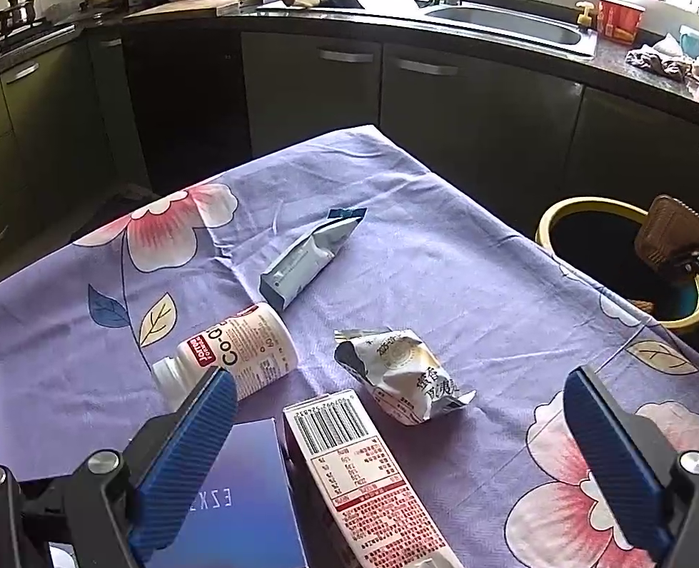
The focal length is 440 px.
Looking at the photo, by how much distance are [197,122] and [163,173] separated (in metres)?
0.362

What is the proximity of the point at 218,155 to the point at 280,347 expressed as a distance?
1.166m

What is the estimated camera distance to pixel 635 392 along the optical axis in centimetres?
25.5

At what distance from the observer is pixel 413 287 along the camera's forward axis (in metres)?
0.339

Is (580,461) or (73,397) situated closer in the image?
(580,461)

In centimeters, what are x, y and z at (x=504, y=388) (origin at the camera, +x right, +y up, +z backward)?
(9.9, -7.0, -26.9)

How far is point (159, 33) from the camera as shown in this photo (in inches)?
42.18

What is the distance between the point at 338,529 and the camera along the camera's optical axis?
0.162 meters

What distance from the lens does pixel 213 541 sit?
154 millimetres

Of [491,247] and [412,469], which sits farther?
[491,247]

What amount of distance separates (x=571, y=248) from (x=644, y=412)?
13.22 inches

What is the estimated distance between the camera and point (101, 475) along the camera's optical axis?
0.071 m

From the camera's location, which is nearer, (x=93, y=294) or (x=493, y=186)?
(x=93, y=294)

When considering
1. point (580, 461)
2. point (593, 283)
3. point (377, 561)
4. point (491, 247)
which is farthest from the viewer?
point (491, 247)

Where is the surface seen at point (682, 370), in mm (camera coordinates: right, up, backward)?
(246, -71, -256)

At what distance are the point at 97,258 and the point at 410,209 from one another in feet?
0.958

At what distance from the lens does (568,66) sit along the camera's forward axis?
619 millimetres

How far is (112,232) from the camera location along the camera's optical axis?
1.170ft

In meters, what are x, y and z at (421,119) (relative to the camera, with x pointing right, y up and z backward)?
(0.144, 0.337, -0.849)

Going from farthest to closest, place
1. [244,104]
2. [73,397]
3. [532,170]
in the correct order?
[244,104] → [532,170] → [73,397]

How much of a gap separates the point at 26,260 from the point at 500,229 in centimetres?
178.9

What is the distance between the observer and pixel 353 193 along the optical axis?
16.67 inches

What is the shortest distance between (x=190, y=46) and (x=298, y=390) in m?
1.134
